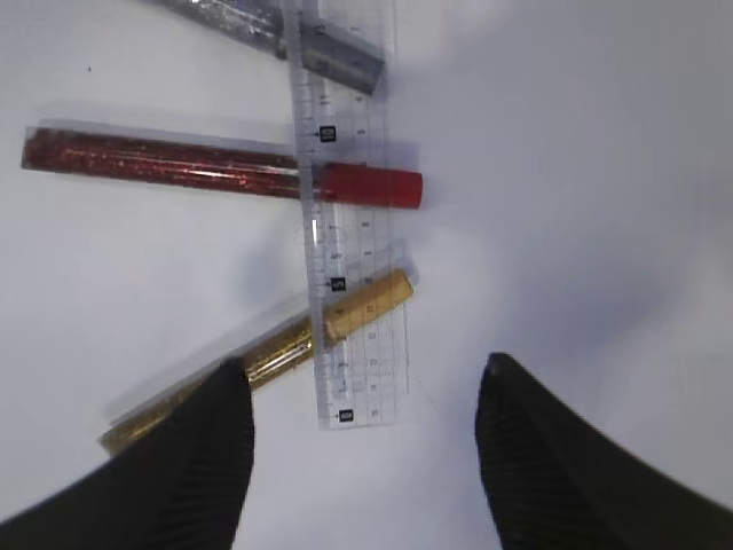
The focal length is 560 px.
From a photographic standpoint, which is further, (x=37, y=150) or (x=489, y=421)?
(x=37, y=150)

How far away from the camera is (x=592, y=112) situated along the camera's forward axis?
19.2 centimetres

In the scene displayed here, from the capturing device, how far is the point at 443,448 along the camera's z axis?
224 millimetres

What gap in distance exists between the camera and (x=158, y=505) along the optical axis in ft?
0.226

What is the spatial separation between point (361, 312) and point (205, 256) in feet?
0.196

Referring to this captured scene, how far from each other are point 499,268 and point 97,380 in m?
0.157

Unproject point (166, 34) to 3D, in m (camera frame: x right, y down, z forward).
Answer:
(-0.066, -0.071, 0.183)

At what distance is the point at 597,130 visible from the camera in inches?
7.63

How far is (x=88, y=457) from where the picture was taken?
0.732 ft

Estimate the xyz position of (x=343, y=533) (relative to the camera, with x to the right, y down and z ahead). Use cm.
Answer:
(-1.1, 11.5, 23.3)

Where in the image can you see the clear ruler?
(349, 287)

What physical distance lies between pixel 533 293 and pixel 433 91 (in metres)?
0.082

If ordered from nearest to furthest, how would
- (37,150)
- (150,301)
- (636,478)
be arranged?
1. (636,478)
2. (37,150)
3. (150,301)

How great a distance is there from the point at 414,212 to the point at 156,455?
134 millimetres

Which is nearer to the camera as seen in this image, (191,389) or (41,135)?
(41,135)

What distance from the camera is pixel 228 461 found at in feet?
0.325

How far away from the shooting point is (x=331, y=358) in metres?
0.213

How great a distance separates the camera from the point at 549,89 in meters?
0.190
